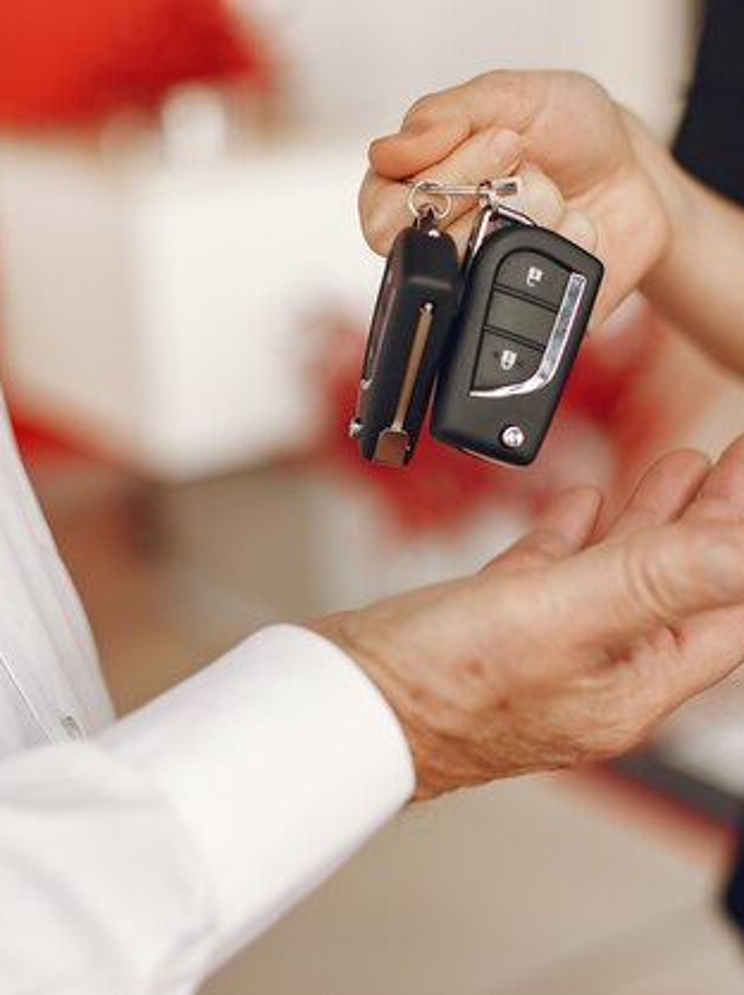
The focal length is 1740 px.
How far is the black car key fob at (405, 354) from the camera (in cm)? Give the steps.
Endpoints: (432, 216), (371, 461)
Actual span ≈ 10.3 cm
Span in the image = sqrt((432 - 371)^2 + (461 - 216)^2) = 252 px
Depth = focal length * actual span / span in the image = 1740 * 10.3 / 252 = 71.1 cm
